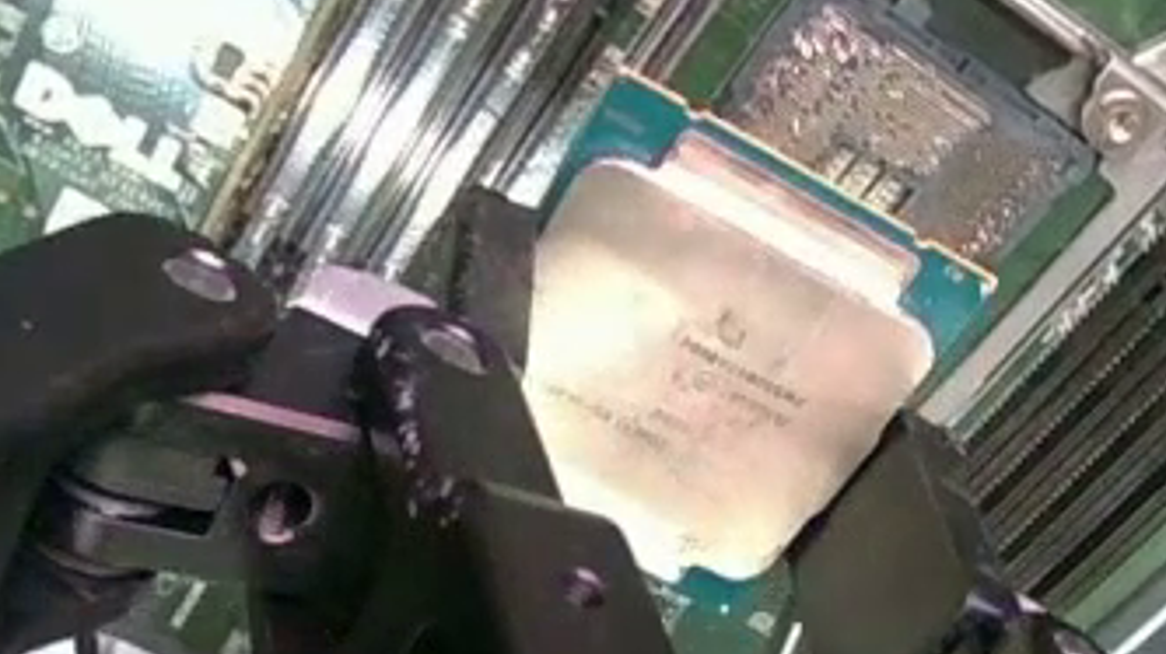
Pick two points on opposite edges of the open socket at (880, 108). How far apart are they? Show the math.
Real span ≈ 5.3 cm
Edge pixels: (760, 32), (1050, 216)
Span in the image = √((1050 - 760)² + (216 - 32)²) = 343 px
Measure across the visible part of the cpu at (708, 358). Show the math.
Real span ≈ 4.2 cm
Edge pixels: (533, 258), (870, 451)
Span in the image = √((870 - 533)² + (451 - 258)²) = 388 px
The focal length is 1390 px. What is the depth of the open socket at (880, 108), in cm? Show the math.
Depth = focal length × real span / span in the image = 1390 × 5.3 / 343 = 21.5 cm
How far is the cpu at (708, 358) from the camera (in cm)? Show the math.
Depth = focal length × real span / span in the image = 1390 × 4.2 / 388 = 15.0 cm
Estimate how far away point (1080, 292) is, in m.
0.22
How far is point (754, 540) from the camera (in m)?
0.16
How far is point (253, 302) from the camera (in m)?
0.10
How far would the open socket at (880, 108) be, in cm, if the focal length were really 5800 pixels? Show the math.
Depth = focal length × real span / span in the image = 5800 × 5.3 / 343 = 89.6 cm
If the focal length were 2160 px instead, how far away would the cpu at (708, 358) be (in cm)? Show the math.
Depth = focal length × real span / span in the image = 2160 × 4.2 / 388 = 23.4 cm
